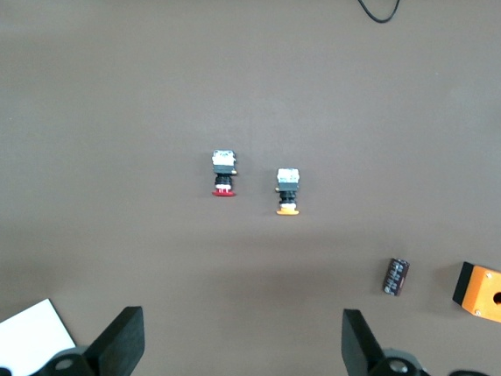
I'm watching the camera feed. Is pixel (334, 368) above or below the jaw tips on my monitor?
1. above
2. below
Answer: 2
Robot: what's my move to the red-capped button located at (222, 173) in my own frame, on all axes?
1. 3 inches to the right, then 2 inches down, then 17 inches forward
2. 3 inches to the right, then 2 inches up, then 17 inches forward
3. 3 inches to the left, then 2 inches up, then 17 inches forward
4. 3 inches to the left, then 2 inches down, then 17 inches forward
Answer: 3
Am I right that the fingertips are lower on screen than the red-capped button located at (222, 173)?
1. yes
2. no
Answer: 1
